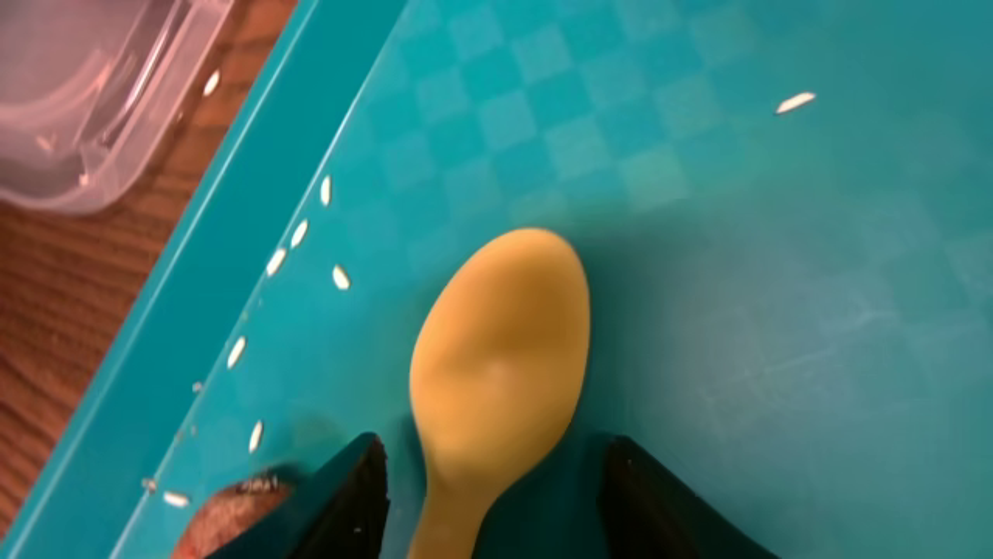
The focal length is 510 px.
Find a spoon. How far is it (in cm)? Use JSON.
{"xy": [498, 365], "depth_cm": 8.9}
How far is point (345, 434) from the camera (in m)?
0.112
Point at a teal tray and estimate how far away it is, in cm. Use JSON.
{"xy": [781, 233], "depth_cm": 9.9}
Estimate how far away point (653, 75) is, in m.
0.110
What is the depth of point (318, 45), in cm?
11.8
